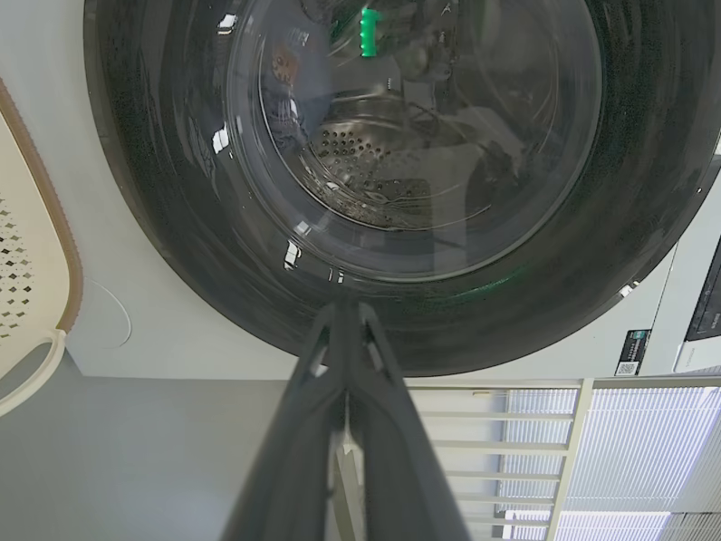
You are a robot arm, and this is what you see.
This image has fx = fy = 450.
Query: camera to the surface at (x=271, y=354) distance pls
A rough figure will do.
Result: 499 millimeters or so.
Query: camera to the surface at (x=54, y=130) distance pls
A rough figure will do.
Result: 371 millimeters or so.
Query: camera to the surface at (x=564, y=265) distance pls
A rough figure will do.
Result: 362 millimeters or so.
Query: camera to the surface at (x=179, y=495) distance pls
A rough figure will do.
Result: 829 millimeters or so.
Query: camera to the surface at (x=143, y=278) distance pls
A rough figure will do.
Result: 457 millimeters or so.
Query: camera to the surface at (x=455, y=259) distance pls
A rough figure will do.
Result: 401 millimeters or so.
